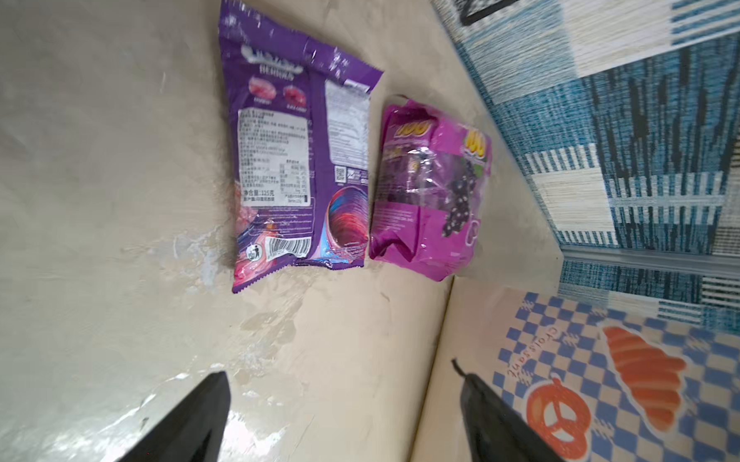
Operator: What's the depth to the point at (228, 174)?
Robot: 0.188 metres
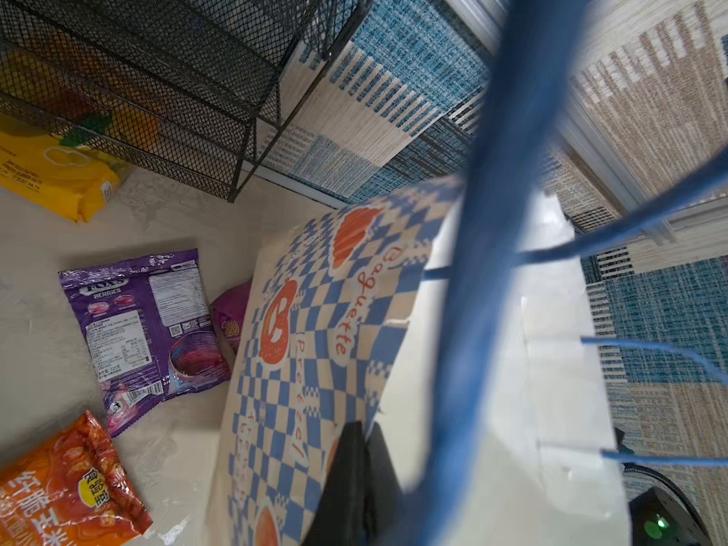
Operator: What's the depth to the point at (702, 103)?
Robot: 0.405 metres
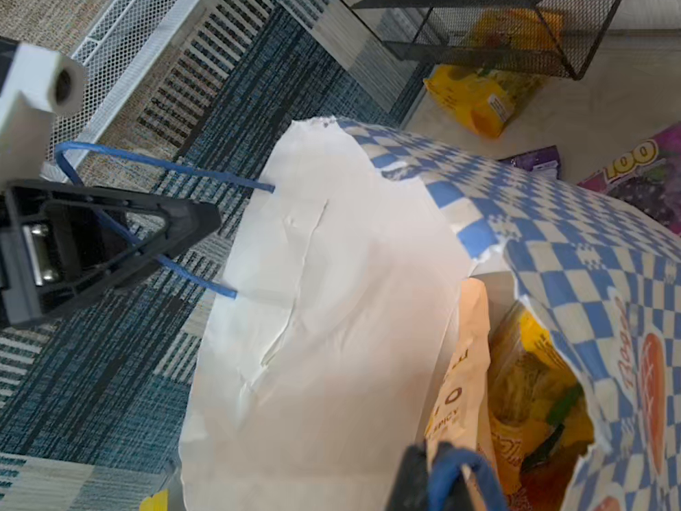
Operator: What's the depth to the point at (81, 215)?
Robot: 0.292 metres
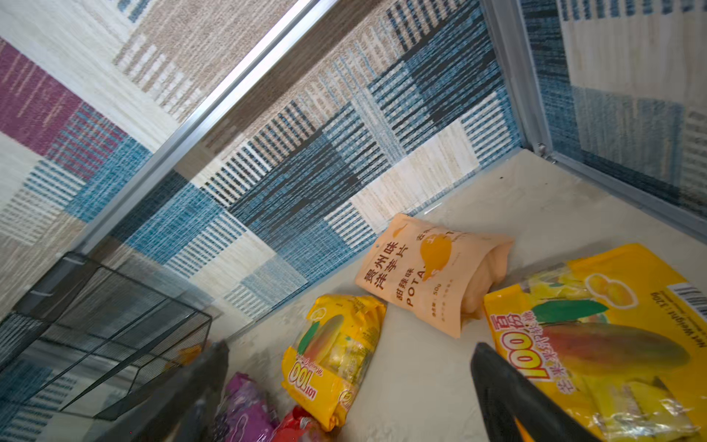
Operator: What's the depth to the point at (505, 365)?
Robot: 0.079 metres
